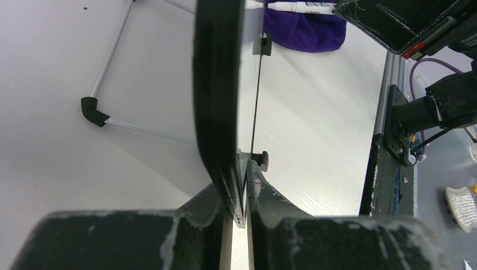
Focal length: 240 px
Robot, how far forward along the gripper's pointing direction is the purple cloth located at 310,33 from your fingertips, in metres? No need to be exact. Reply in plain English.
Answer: For the fingertips to be even with the purple cloth located at 310,33, the arm must advance 0.30 metres.
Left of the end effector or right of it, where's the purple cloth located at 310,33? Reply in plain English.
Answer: With respect to the fingers, the purple cloth located at 310,33 is located on the right.
